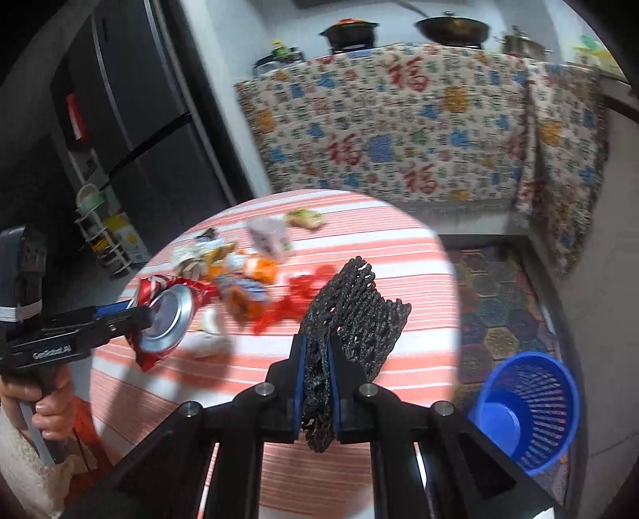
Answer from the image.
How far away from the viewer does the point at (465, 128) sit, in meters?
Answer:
0.544 m
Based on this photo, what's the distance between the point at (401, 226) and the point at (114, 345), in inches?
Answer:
22.0 in
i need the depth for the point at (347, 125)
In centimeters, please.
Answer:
64.9 cm
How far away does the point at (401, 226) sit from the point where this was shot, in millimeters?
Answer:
375 mm
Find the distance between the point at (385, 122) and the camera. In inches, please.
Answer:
23.9 in
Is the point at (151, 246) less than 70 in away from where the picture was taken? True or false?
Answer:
True
